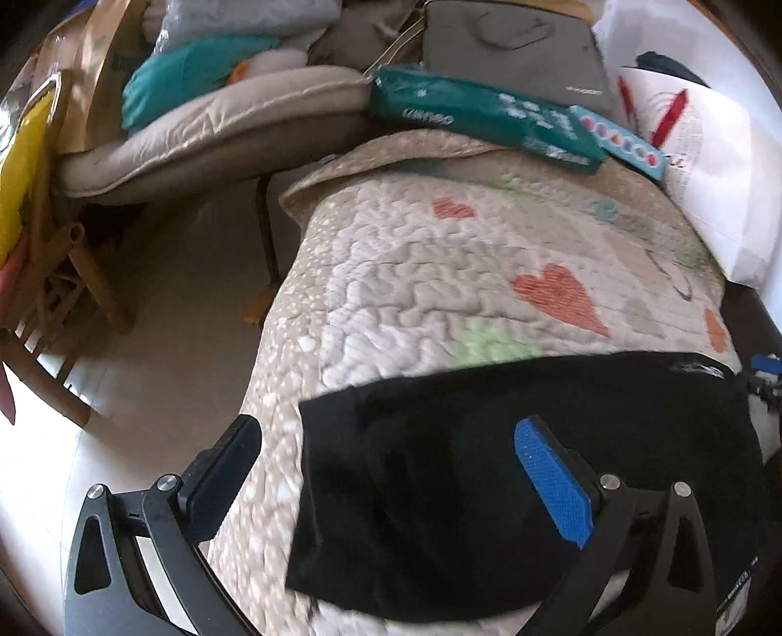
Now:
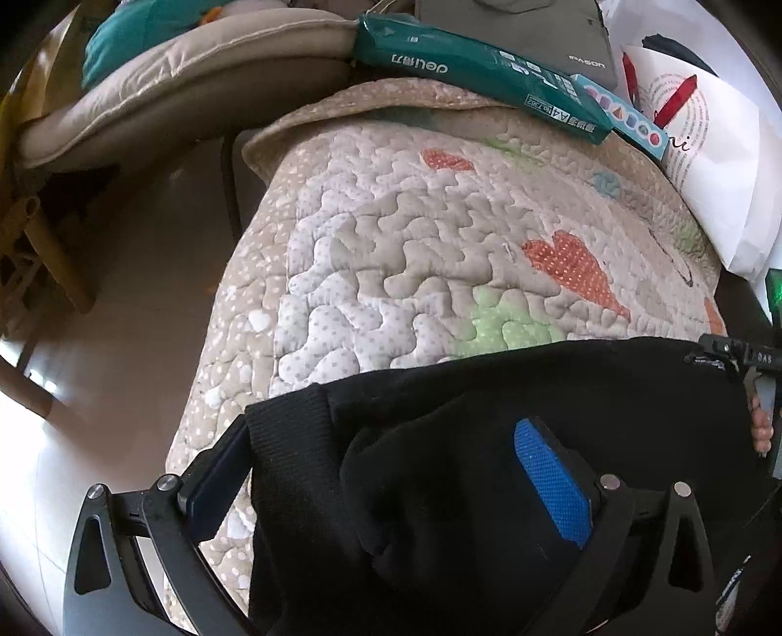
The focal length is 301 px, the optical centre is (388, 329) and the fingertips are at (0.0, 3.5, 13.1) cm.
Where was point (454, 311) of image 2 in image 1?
[452, 336]
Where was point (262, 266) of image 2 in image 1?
[307, 303]
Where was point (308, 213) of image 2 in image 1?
[341, 261]
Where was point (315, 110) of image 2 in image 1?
[341, 166]
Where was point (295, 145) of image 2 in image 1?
[325, 196]
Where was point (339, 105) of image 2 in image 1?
[360, 161]
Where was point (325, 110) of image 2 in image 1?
[349, 166]
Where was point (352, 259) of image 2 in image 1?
[375, 298]
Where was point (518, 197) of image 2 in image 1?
[512, 237]
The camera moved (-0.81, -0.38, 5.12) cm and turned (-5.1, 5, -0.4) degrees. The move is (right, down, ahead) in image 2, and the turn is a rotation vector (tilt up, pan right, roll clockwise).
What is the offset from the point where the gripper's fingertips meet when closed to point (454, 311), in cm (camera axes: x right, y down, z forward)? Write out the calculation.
In image 1: (452, 336)
Lens distortion: small
Corrected for the turn = (452, 336) rotated by (5.1, -5, 0.4) degrees = (425, 310)
Shift in x = 425 - 454 = -29 px
Pixels from centre = 425 - 388 = 37 px
Depth = (focal length * move right - pixels from centre * move ahead) / shift = (301 * (-0.81) - 37 * 5.12) / (-29) = (-243.81 - 189.44) / (-29) = -433.25 / (-29) = 14.9 cm
Right of the camera = (x - centre x) * depth / focal length = (454 - 388) * 14.9 / 301 = 3.3 cm
Down from the camera = (y - centre y) * depth / focal length = (311 - 329) * 14.9 / 301 = -0.9 cm
From the fingertips = (right, down, depth) - fingertips = (3.3, -0.9, 14.9) - (0.0, 3.5, 13.1) = (3.3, -4.4, 1.8) cm
Is that point where the fingertips would close? no
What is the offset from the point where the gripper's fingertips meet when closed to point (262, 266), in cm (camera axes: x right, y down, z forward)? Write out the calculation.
In image 1: (307, 303)
Lens distortion: too large to triangulate
Depth by eye: about 15.0 cm
Right of the camera: about -6.8 cm
Down from the camera: about -3.4 cm
From the fingertips = (right, down, depth) - fingertips = (-6.8, -3.4, 15.0) - (0.0, 3.5, 13.1) = (-6.8, -6.9, 1.9) cm
Is that point where the fingertips would close? no
